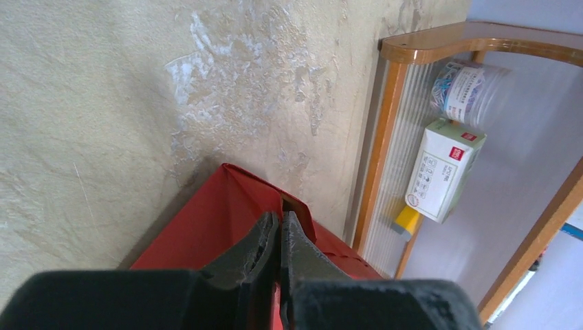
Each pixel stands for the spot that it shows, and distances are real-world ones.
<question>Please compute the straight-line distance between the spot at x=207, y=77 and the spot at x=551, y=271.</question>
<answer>approx. 46.3 cm</answer>
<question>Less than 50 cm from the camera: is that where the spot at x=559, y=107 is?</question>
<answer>yes</answer>
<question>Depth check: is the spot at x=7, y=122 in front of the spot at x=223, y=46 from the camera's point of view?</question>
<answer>yes</answer>
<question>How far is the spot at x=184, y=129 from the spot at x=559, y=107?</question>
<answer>approx. 37.2 cm</answer>
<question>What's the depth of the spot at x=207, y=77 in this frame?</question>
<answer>approx. 15.3 cm</answer>
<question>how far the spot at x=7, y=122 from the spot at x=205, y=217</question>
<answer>approx. 8.9 cm</answer>
